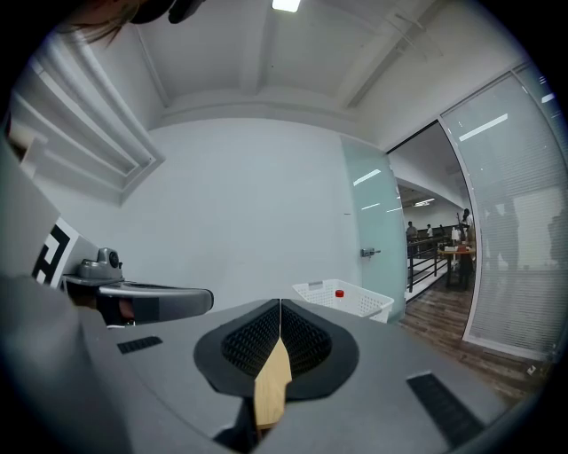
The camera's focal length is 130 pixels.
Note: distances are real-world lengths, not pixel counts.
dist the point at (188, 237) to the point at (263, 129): 4.2 ft
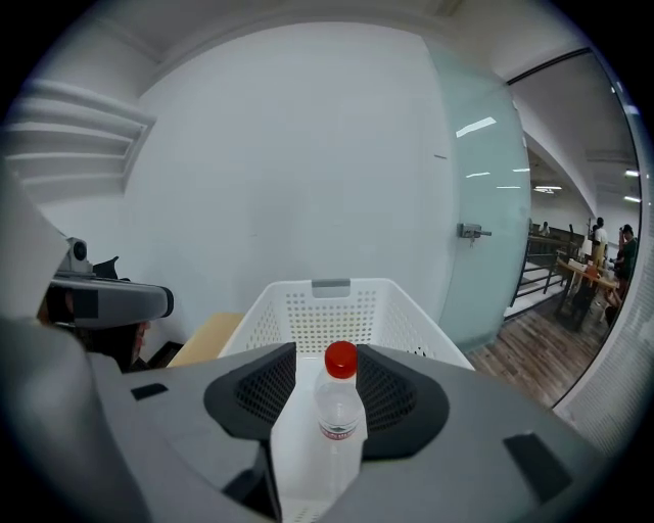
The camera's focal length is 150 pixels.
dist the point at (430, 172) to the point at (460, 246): 1.4 ft
